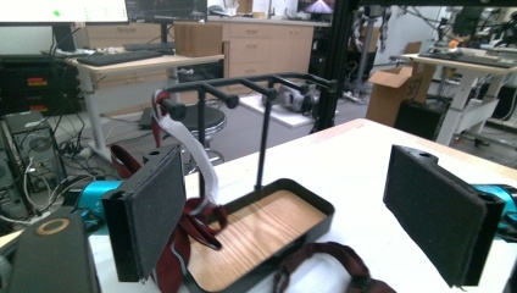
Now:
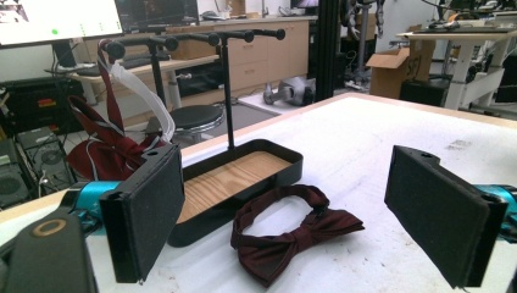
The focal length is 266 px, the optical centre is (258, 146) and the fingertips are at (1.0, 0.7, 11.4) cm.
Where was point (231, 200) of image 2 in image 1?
[268, 262]
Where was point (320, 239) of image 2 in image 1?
out of view
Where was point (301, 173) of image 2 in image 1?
[331, 225]
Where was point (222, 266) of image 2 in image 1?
out of view
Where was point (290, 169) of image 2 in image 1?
[324, 223]
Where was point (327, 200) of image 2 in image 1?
[366, 269]
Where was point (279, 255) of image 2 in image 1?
out of view
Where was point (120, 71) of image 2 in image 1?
[168, 123]
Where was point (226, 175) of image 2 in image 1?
[253, 219]
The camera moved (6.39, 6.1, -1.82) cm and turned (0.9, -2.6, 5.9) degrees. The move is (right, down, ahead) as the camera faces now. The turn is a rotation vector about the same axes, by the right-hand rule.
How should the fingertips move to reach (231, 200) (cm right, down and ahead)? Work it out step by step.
In image 1: (268, 262)
Lens distortion: small
With the camera's turn undone = (268, 262) rotated by (-0.9, 2.6, -5.9) degrees = (292, 265)
Disparity in y = 265 - 200 = 65 px
Pixels from centre = 265 - 146 = 119 px
Depth = (focal length × move down - pixels from centre × move ahead) / disparity = (266 × 6.1 - 119 × (-1.82)) / 65 = (1622.6 - (-216.58)) / 65 = 1839.18 / 65 = 28.3 cm
Right of the camera = (x - centre x) × depth / focal length = (231 - 258) × 28.3 / 266 = -2.9 cm
Down from the camera = (y - centre y) × depth / focal length = (200 - 146) × 28.3 / 266 = 5.7 cm
From the fingertips = (right, down, depth) - fingertips = (-2.9, 5.7, 28.3) - (1.0, 0.7, 11.4) = (-3.9, 5.0, 16.9) cm
Is that point where the fingertips would close? no
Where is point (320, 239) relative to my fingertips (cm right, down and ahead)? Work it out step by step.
In image 1: out of view, so can't triangulate
Depth ≈ 25.0 cm
Right of the camera = (x - centre x) × depth / focal length = (320 - 258) × 25.0 / 266 = 5.8 cm
Down from the camera = (y - centre y) × depth / focal length = (239 - 146) × 25.0 / 266 = 8.7 cm
From the fingertips = (right, down, depth) - fingertips = (5.8, 8.7, 25.0) - (1.0, 0.7, 11.4) = (4.8, 8.0, 13.6) cm
Is that point where the fingertips would close? no
